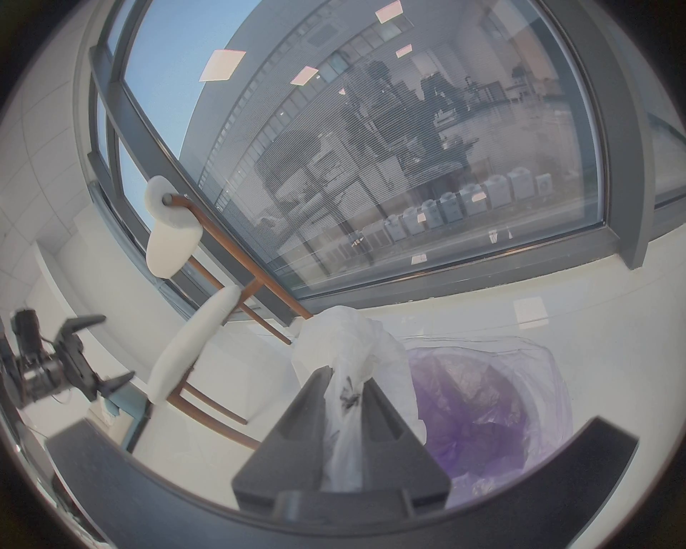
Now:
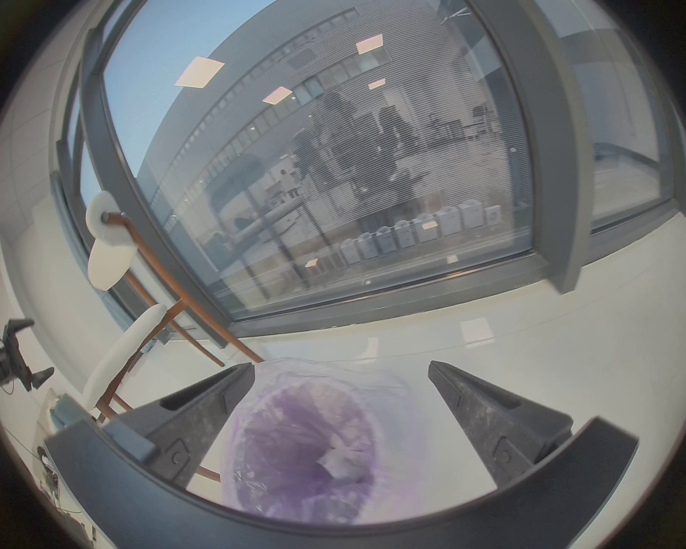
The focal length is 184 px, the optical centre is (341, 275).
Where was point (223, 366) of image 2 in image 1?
[291, 345]
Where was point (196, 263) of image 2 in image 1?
[258, 243]
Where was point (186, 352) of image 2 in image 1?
[246, 331]
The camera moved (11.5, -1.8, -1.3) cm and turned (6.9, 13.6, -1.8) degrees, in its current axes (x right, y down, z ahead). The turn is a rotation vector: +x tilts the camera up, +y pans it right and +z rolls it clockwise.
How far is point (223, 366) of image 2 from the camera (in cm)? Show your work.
Match in image 1: (291, 345)
Lens distortion: too large to triangulate
Estimated depth ≈ 77.6 cm
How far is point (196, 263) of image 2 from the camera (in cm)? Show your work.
Match in image 1: (258, 243)
Lens distortion: too large to triangulate
Estimated depth ≈ 77.3 cm
